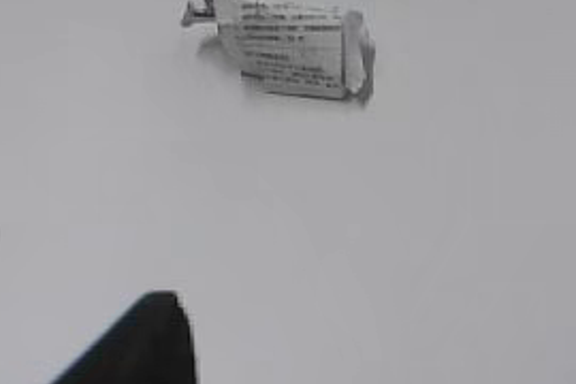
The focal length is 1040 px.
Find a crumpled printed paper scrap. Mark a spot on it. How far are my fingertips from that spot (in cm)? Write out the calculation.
Where the fingertips would meet: pixel (404, 369), depth ≈ 12.1 cm
Crumpled printed paper scrap: pixel (280, 43), depth ≈ 42.6 cm
Ahead = object depth − fingertip depth = 42.6 − 12.1 = 30.5 cm
Right of the fingertips ≈ -5.3 cm
Down from the fingertips ≈ -6.9 cm
Distance = √(ahead² + right² + down²) = √(30.5² + (-5.3)² + (-6.9)²) = 31.7 cm
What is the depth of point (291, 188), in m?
0.418
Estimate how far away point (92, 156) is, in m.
0.426
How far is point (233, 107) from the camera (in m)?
0.442
